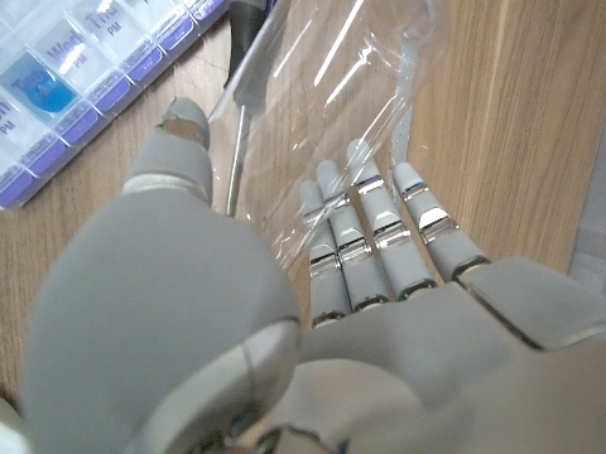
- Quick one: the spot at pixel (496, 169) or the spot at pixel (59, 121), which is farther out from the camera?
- The spot at pixel (496, 169).
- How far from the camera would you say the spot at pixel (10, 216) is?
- Around 25.4 centimeters.
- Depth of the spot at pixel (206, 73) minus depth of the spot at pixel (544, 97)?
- Around -3.9 centimeters.
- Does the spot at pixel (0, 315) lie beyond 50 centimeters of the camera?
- No.
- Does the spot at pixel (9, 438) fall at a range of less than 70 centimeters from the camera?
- Yes.
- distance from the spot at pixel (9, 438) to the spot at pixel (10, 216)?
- Around 18.5 centimeters.
